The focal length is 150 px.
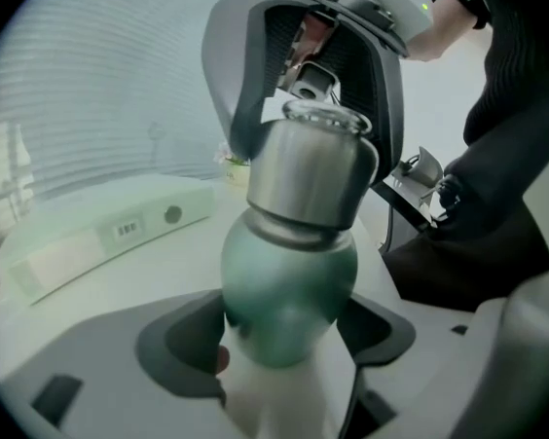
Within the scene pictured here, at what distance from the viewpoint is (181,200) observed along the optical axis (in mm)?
206

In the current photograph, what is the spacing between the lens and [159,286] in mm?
117

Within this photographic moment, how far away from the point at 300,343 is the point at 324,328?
15 millimetres

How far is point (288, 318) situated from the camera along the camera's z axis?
5.3cm

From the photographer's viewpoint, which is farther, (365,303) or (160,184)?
(160,184)

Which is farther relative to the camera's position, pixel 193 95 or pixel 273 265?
pixel 193 95

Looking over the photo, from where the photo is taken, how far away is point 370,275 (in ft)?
0.579

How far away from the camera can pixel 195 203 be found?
232 mm

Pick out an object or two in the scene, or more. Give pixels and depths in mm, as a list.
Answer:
- travel cup [289, 284]: 48 mm
- steel lid [309, 167]: 40 mm

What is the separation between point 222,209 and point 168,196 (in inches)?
5.33

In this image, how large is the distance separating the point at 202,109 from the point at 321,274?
649 mm

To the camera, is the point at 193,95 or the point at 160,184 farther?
the point at 193,95

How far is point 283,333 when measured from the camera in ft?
0.184

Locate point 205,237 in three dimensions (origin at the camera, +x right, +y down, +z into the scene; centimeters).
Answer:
(-10.4, 2.6, 21.1)

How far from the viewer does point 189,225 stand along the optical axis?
9.16 inches

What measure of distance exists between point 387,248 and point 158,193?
84.5 cm

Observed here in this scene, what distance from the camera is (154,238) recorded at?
0.180m

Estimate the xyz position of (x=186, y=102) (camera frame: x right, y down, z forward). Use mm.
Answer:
(-295, -386, 371)
